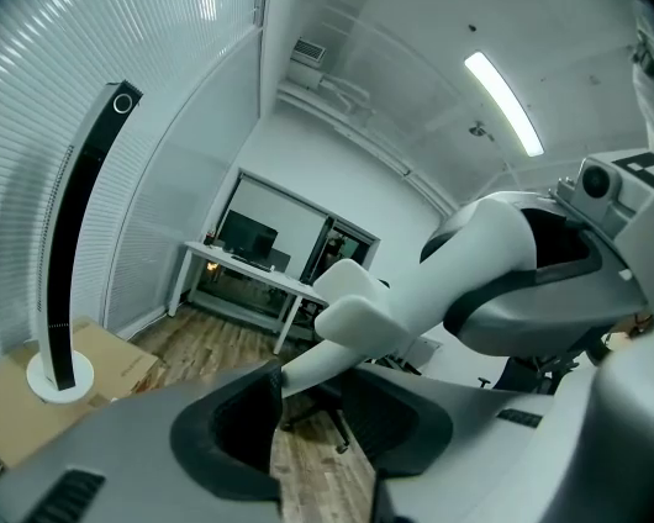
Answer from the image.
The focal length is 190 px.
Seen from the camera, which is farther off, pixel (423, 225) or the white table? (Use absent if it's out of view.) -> pixel (423, 225)
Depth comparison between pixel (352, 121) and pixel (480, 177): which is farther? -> pixel (480, 177)
